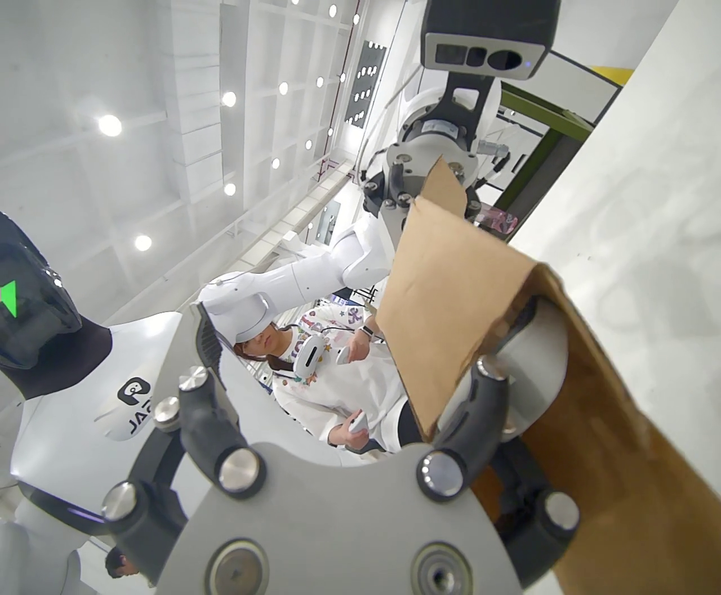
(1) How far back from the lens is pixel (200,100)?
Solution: 3.92 meters from the camera.
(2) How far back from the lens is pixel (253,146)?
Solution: 4.95 meters from the camera.
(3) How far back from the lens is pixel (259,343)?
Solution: 0.94 meters from the camera.
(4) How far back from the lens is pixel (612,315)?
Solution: 0.26 meters from the camera.
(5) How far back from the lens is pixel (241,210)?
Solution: 5.53 meters from the camera.
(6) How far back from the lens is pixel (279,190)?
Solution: 6.14 meters from the camera.
